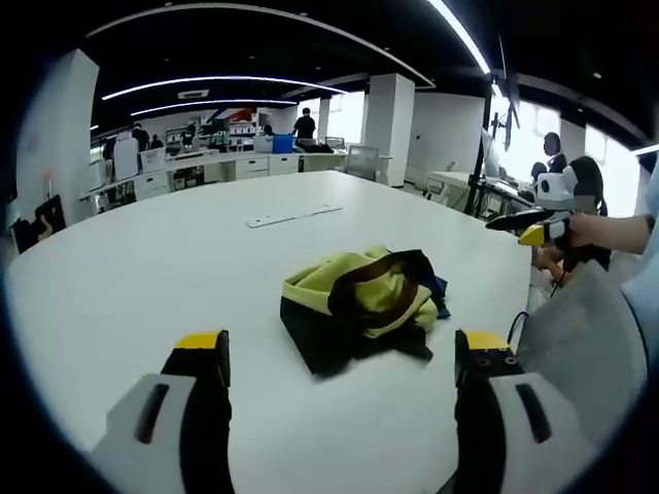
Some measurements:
Who is nearer to the camera, pixel <191, 249> or pixel <292, 414>?
Answer:
Pixel <292, 414>
how far between pixel <173, 315> and pixel <191, 249>
[cm]
Answer:
Approx. 19.5 centimeters
Let me know the depth of pixel <409, 87>. [cm]
Answer:
Approx. 372.4 centimeters
Is pixel <441, 111> in front of pixel <173, 315>, as seen from the camera?
Answer:
No
Tell me how far into the scene pixel <216, 308> sits, measured from the camera. [cm]
Answer:
Approx. 25.8 centimeters
